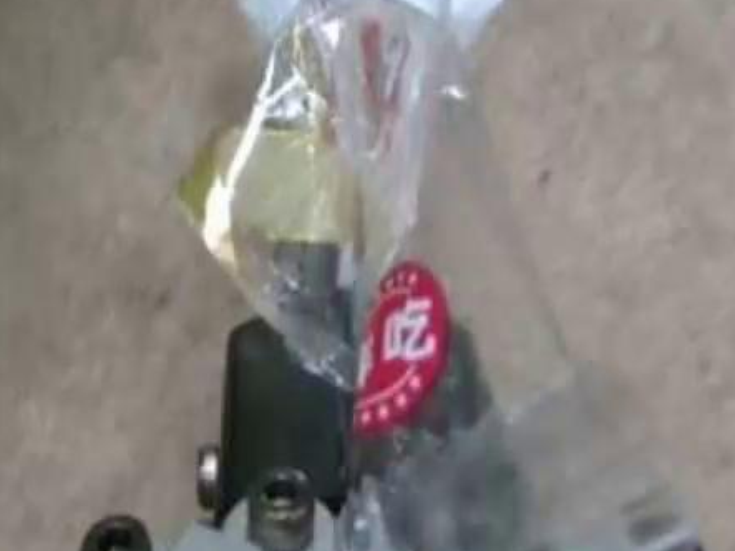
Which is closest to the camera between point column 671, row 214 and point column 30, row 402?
It looks like point column 30, row 402 is nearer.
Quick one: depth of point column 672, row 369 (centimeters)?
About 14.7 cm.
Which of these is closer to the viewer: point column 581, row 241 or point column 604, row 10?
point column 581, row 241
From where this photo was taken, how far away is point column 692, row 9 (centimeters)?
Around 18.6 cm.
